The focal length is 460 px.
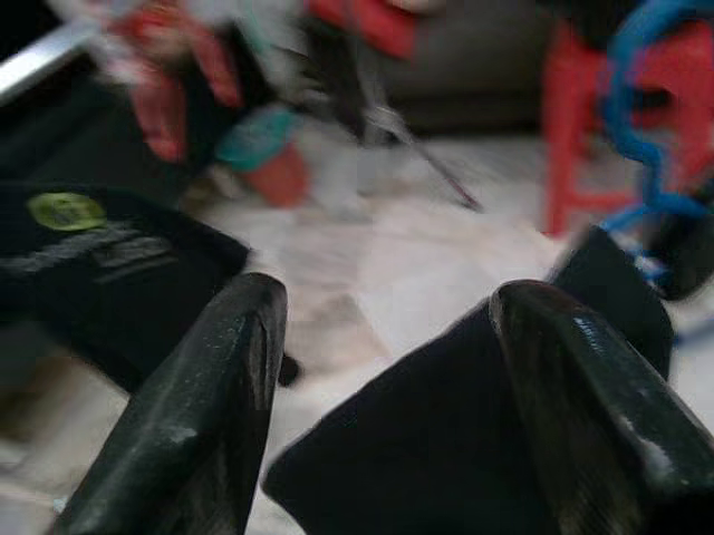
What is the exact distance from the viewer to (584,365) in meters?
0.064

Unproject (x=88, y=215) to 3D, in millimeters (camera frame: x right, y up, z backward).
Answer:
(-376, 69, -615)

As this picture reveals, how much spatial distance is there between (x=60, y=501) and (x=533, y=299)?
0.908m

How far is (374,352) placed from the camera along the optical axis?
1058mm

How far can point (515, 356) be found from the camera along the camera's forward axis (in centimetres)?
8.9

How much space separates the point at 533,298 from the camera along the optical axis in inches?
3.36

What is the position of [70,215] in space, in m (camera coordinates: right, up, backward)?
(-0.399, 0.069, -0.613)

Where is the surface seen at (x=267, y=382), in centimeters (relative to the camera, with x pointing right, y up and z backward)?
(-1.6, -2.0, -7.8)

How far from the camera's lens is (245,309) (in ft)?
0.243

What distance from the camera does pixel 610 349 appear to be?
6.5cm

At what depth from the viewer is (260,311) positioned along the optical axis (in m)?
0.076

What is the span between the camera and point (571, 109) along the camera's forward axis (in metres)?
0.907

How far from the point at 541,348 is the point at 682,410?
0.073 feet

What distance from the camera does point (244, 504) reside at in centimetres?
7.1
